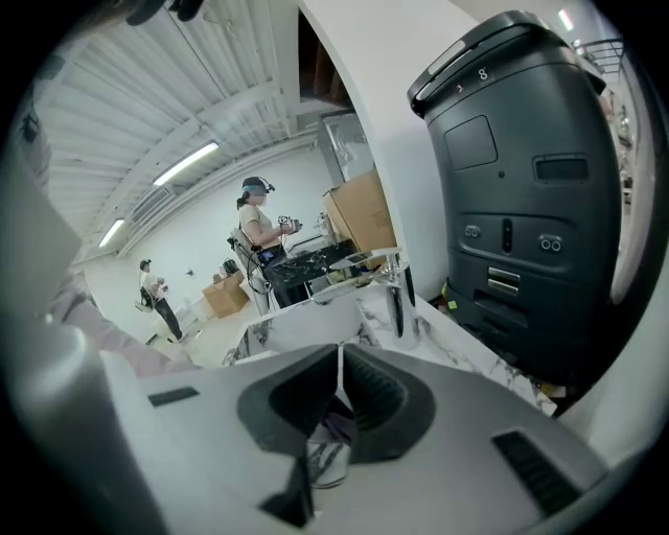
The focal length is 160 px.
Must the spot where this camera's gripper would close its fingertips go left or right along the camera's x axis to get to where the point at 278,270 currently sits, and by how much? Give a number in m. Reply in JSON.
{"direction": "left", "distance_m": 0.319}

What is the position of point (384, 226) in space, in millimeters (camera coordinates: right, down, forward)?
(228, -207, 776)

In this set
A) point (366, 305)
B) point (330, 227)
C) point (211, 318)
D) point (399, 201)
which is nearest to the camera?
point (366, 305)

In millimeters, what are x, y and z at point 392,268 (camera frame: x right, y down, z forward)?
(70, 2, 201)

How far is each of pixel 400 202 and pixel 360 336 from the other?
0.56m

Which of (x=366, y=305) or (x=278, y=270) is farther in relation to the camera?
(x=278, y=270)

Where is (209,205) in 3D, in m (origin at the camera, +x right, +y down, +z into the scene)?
(-2.803, -1.326, 2.716)

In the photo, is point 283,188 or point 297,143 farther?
point 283,188

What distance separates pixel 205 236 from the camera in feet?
9.33

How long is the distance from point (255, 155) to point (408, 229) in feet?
10.57

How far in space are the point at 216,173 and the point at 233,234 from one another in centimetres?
253.5

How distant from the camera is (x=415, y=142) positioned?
559 millimetres

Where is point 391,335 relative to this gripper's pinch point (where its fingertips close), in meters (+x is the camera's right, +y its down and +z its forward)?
(0.106, 0.080, 0.173)

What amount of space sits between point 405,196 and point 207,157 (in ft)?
11.59

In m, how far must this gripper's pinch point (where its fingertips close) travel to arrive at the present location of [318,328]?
0.36

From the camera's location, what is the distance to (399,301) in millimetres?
212

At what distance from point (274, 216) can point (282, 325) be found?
3.08 meters

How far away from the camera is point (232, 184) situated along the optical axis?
2.70m

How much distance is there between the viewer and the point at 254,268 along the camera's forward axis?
1.18m

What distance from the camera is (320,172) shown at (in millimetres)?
2934

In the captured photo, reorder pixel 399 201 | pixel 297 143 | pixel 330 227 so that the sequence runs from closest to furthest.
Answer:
pixel 399 201
pixel 330 227
pixel 297 143

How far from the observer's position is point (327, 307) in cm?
43.1

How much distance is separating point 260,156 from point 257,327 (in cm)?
330.4

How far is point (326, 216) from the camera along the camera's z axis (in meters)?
1.26

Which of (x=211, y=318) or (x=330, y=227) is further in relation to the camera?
(x=211, y=318)

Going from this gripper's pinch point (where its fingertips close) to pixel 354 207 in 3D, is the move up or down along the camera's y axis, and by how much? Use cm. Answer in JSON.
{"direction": "up", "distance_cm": 33.9}

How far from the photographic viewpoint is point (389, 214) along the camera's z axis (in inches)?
29.96
